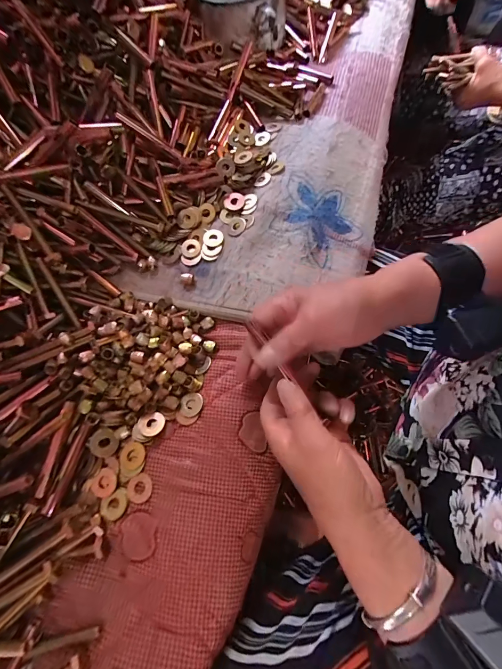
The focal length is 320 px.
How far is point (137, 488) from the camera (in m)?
0.28
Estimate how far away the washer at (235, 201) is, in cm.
40.4
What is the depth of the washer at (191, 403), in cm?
31.2
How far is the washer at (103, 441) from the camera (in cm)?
30.2
